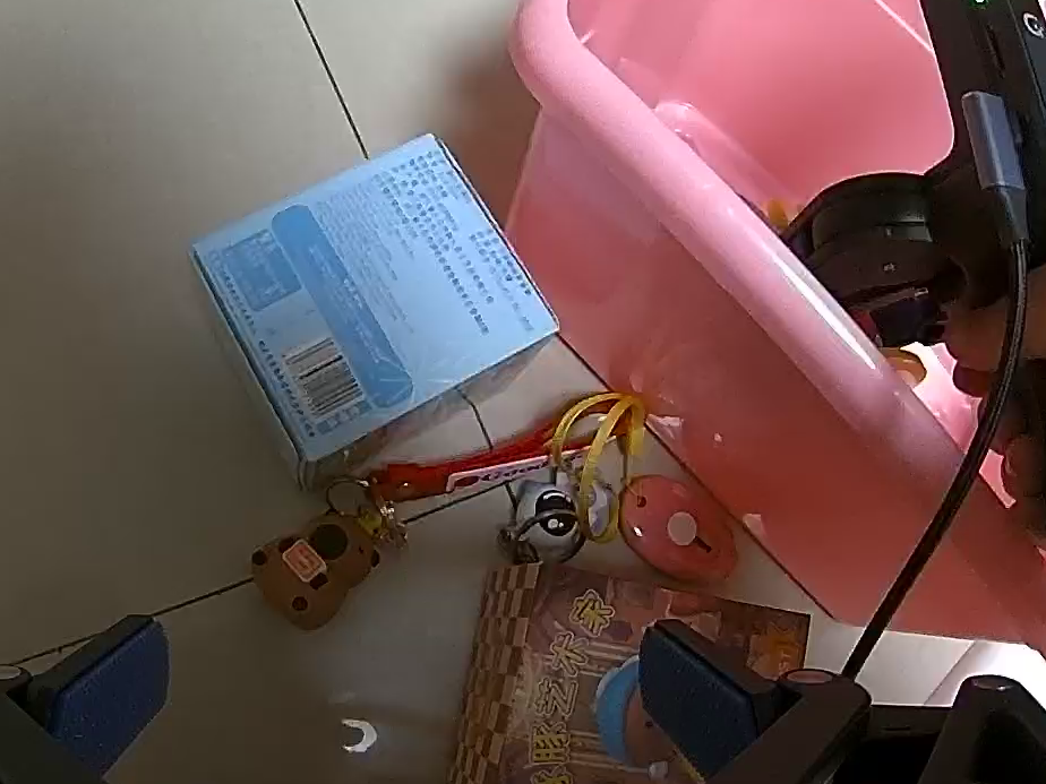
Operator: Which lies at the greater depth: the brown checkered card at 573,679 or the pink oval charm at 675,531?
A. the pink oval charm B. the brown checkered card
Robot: A
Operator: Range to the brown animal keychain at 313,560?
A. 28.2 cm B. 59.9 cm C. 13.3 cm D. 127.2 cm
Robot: A
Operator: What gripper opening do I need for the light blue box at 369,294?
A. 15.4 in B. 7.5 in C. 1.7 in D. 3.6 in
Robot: D
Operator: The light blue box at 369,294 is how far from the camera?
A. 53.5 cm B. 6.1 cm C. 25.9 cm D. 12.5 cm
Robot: C
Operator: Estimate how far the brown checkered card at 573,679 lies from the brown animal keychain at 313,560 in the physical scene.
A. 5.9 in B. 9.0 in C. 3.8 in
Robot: C
